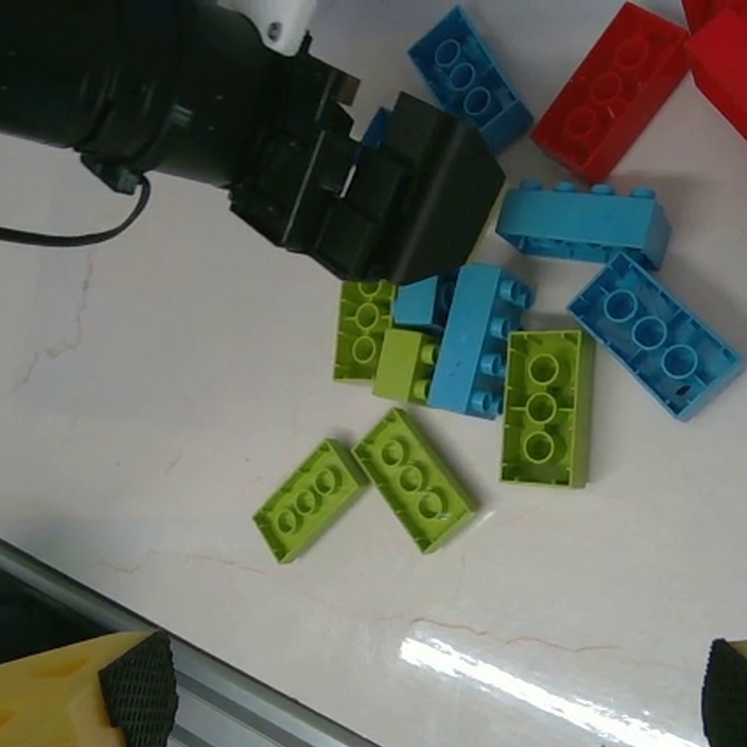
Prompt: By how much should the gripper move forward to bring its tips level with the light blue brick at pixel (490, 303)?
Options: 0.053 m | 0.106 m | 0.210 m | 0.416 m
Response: 0.210 m

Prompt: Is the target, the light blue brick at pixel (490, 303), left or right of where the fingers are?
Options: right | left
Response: right

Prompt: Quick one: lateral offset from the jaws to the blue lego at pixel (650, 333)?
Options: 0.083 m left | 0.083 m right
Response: 0.083 m right

